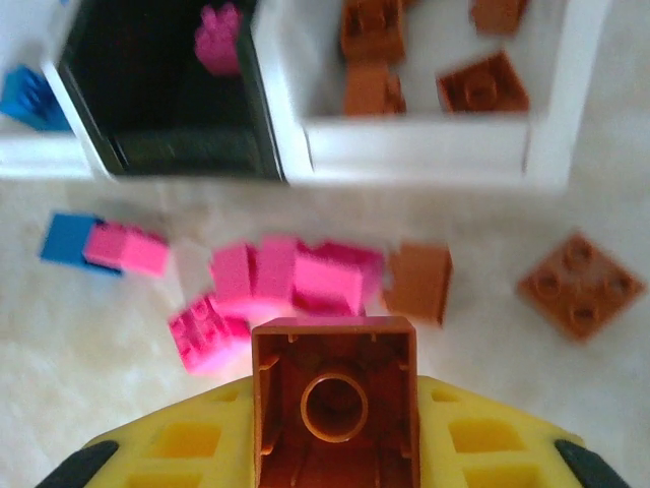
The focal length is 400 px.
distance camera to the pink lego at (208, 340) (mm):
198
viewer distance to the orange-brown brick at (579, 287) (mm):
149
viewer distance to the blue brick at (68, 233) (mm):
239
